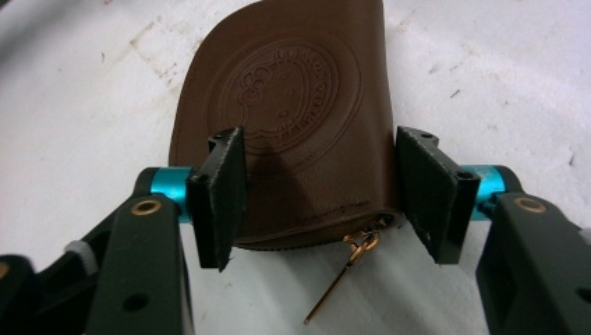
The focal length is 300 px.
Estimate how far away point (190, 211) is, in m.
0.069
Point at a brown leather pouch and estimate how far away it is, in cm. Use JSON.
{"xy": [286, 77], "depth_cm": 10.1}
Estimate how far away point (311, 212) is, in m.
0.083
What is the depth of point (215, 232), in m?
0.070
